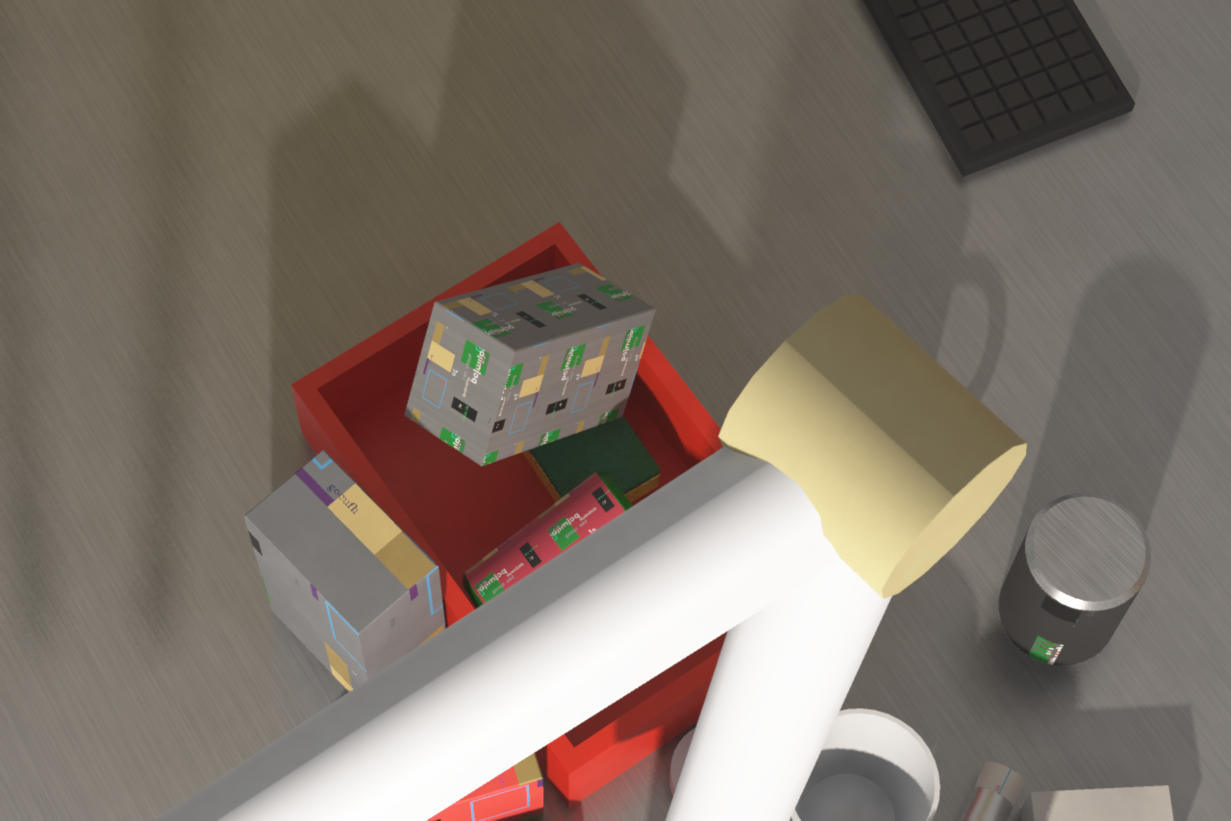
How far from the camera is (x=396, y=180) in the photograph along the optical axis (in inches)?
68.59

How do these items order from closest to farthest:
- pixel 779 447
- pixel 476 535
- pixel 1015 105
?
pixel 779 447, pixel 476 535, pixel 1015 105

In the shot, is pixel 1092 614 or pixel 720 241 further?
pixel 720 241

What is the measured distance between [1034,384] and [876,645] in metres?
0.211

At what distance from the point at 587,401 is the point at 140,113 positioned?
402 millimetres

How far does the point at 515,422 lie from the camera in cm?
152.6

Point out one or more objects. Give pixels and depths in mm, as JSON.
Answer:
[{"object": "can", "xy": [1073, 579], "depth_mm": 1519}]

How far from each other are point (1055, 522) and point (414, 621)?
1.249 ft

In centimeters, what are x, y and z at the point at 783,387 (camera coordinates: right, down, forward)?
(5.3, -0.7, 81.7)

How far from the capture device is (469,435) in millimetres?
1521

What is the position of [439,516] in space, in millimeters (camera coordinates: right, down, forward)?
(-111, 67, 1641)

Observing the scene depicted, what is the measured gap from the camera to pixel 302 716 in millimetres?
1589

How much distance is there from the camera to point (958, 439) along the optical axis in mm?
806

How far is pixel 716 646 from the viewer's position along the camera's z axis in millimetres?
1610

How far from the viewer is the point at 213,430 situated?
1665 millimetres

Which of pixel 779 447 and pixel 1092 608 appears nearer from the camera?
pixel 779 447

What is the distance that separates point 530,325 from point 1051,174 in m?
0.429

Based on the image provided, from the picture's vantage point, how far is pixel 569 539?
1543 mm
